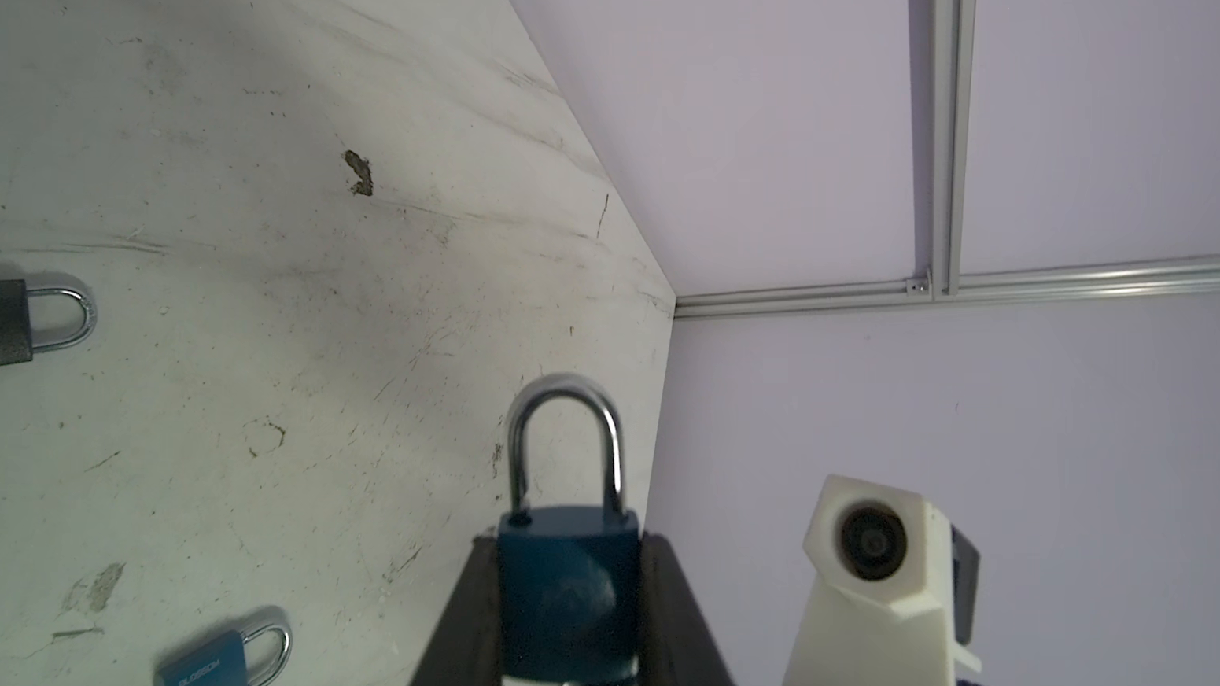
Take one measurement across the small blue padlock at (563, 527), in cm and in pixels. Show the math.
Physical size ≈ 2.4 cm
Opposite edges: (499, 526), (639, 530)
Apparent size = sqrt((639 - 499)^2 + (530 - 526)^2) = 140 px
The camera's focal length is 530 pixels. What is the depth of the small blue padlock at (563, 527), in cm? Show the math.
Depth = focal length * physical size / apparent size = 530 * 2.4 / 140 = 9.1 cm
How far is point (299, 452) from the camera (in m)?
0.318
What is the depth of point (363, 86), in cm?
38.3
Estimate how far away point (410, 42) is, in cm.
42.7
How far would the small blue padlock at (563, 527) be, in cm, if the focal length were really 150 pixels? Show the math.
Depth = focal length * physical size / apparent size = 150 * 2.4 / 140 = 2.6 cm
